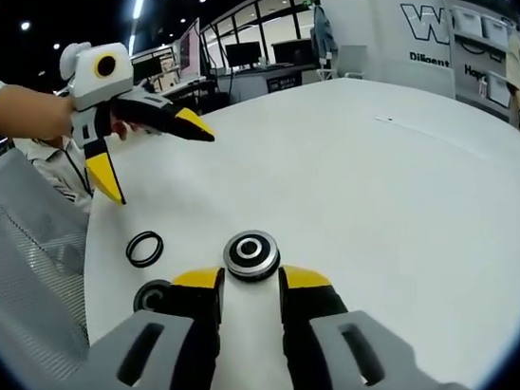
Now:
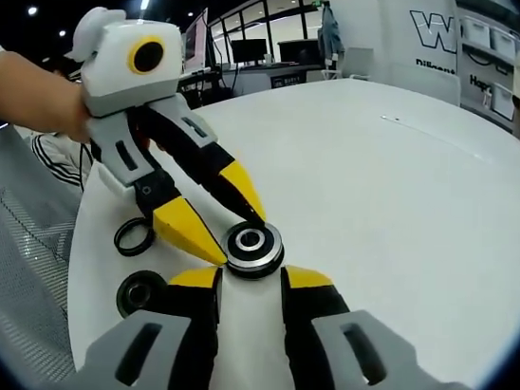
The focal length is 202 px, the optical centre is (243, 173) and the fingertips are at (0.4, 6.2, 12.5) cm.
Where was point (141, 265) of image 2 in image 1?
[154, 274]
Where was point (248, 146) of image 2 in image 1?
[245, 155]
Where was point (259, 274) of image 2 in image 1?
[258, 278]
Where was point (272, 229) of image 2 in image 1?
[269, 238]
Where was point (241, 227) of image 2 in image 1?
[241, 236]
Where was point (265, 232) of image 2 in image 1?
[262, 241]
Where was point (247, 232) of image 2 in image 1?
[246, 241]
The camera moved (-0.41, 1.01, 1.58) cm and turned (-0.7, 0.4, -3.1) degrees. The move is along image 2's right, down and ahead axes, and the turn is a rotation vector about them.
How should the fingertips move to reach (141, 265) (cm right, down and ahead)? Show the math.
Match in image 1: (154, 274)
Lens distortion: too large to triangulate
Estimated depth ~ 14.0 cm
Right of the camera ~ -8.5 cm
Down from the camera ~ 7.6 cm
From the fingertips = (right, down, depth) - fingertips = (-8.5, 7.6, 14.0) - (0.4, 6.2, 12.5) = (-8.9, 1.4, 1.5) cm
Would closing now pinch that exact spot? no
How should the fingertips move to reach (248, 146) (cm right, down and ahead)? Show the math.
Match in image 1: (245, 155)
Lens distortion: small
Corrected for the turn = (245, 155) rotated by (0.7, -0.4, 3.1) degrees = (245, 153)
Parallax in y = 153 - 146 = 7 px, too small to triangulate
Estimated depth ~ 30.2 cm
Right of the camera = (x - centre x) * depth / focal length = (248 - 243) * 30.2 / 202 = 0.7 cm
Down from the camera = (y - centre y) * depth / focal length = (146 - 173) * 30.2 / 202 = -4.0 cm
From the fingertips = (right, down, depth) - fingertips = (0.7, -4.0, 30.2) - (0.4, 6.2, 12.5) = (0.3, -10.2, 17.7) cm
Would closing now pinch that exact spot? no
